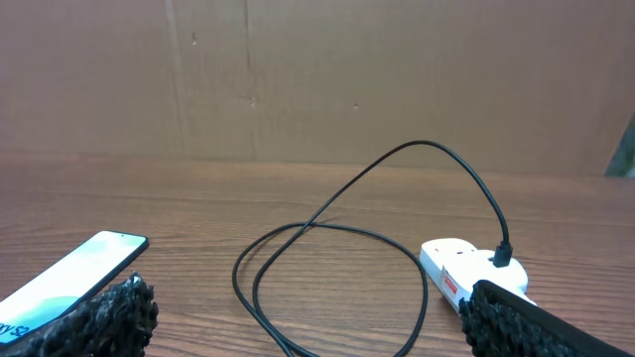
### between pixel x=385, y=42 and pixel x=463, y=165 which is further from camera
Pixel x=385, y=42.

### For this image, determine the depth of pixel x=261, y=141. Round it.
64 cm.

### Of the two, pixel x=341, y=273 and pixel x=222, y=229, which is closest to the camera?
Pixel x=341, y=273.

### If I'm looking through this camera, how far away is pixel x=321, y=159? Round it.
64 cm.

### From this vantage point, how far off is pixel x=54, y=307? Round it.
31 cm.

